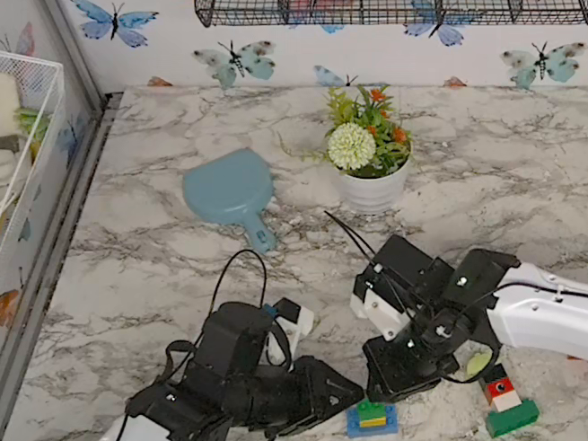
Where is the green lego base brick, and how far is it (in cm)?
(505, 421), 85.2 cm
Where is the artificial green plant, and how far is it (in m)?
(364, 140), 0.933 m
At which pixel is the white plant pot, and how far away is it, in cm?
(361, 191), 103.2 cm
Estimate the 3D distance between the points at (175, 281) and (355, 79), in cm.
49.1
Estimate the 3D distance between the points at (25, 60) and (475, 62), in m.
0.73
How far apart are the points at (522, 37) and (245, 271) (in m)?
0.61
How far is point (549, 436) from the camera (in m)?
0.86
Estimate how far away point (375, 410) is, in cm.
80.8
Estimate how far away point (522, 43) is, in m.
1.20
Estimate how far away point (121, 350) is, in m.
0.93
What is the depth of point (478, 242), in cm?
104.1
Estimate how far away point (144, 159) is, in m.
1.15
